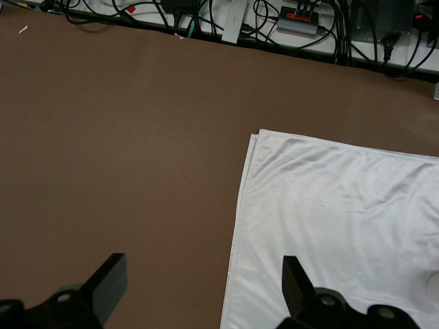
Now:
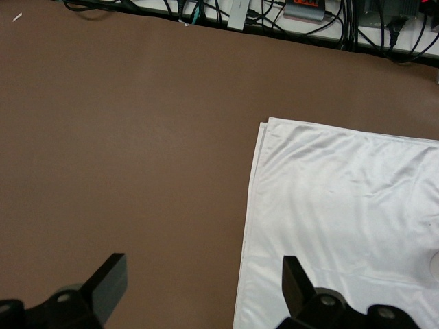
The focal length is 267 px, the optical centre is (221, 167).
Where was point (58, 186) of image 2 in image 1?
[51, 192]
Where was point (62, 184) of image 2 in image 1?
[55, 189]
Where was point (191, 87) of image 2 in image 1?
[184, 98]
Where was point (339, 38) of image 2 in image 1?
[332, 52]
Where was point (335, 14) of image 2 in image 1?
[329, 29]
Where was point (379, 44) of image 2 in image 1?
[373, 58]
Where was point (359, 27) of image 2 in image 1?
[352, 42]
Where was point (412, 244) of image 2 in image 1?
[407, 264]
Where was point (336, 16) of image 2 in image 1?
[329, 31]
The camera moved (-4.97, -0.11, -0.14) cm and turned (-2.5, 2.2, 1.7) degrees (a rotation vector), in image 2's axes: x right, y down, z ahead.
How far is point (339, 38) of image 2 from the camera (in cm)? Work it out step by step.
In image 1: (332, 52)
Lens distortion: small
With the camera's turn undone = (332, 52) rotated by (2.5, -2.2, -1.7) degrees = (319, 37)
Parallax in x = 319 − 339 = -20 px
Pixels from centre = 319 − 221 = 98 px
Depth = (focal length × move right − pixels from centre × move ahead) ÷ parallax = (267 × (-4.97) − 98 × (-0.14)) ÷ (-20) = (-1326.99 − (-13.72)) ÷ (-20) = -1313.27 ÷ (-20) = 65.7 cm
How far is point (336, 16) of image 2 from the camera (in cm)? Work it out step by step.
In image 1: (329, 31)
Lens distortion: small
With the camera's turn undone = (329, 31) rotated by (2.5, -2.2, -1.7) degrees = (315, 15)
Parallax in x = 315 − 336 = -21 px
Pixels from centre = 315 − 221 = 94 px
Depth = (focal length × move right − pixels from centre × move ahead) ÷ parallax = (267 × (-4.97) − 94 × (-0.14)) ÷ (-21) = (-1326.99 − (-13.16)) ÷ (-21) = -1313.83 ÷ (-21) = 62.6 cm
